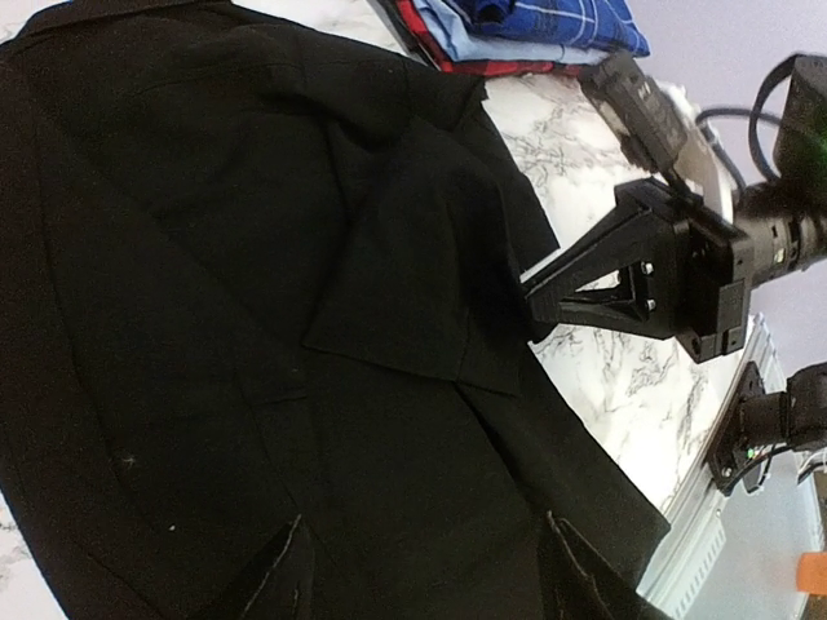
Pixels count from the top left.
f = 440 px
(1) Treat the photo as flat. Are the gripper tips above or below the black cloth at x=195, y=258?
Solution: Below.
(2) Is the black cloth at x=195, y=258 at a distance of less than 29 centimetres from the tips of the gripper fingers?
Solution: Yes.
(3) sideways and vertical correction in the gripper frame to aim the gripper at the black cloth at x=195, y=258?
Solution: 12.4 centimetres to the left / 2.8 centimetres up.
